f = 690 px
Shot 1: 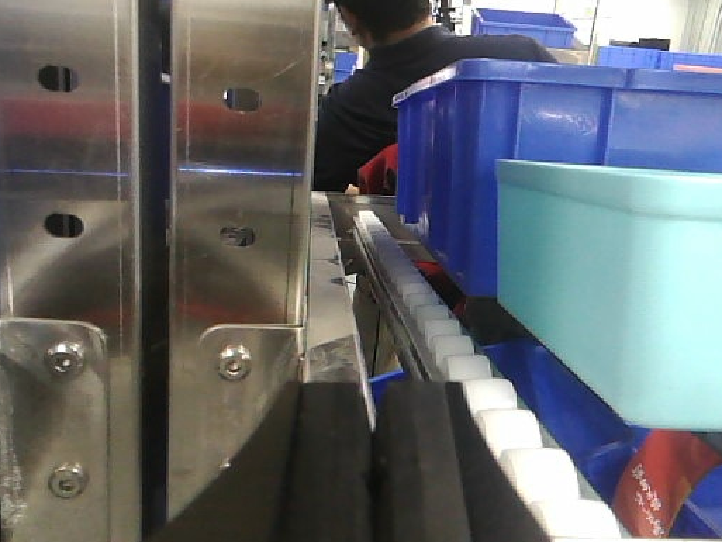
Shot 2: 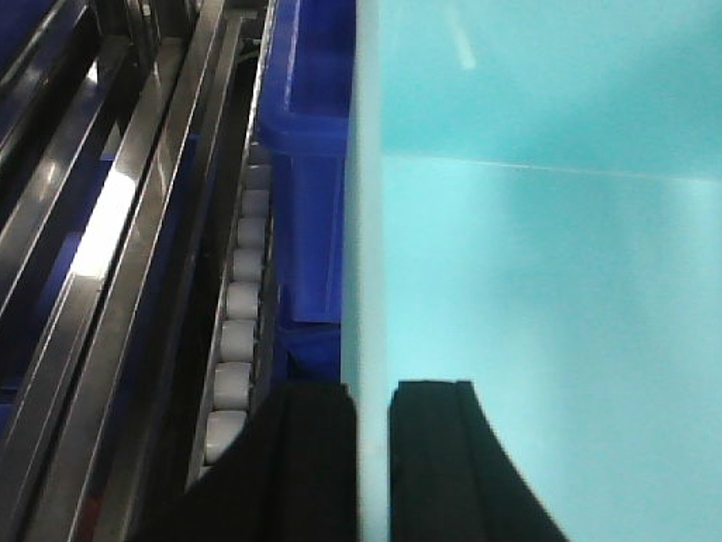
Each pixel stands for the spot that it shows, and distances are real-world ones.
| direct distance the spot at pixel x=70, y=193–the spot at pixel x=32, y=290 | 11.6 centimeters |
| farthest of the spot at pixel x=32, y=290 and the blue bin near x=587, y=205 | the spot at pixel x=32, y=290 |
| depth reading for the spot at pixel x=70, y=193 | 59.6 centimeters |
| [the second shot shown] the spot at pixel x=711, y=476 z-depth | 21.5 centimeters |
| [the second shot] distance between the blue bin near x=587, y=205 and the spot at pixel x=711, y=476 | 9.1 centimeters |
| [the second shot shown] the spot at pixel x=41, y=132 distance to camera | 64.3 centimeters |
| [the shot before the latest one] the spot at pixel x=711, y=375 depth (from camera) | 29.2 centimeters |
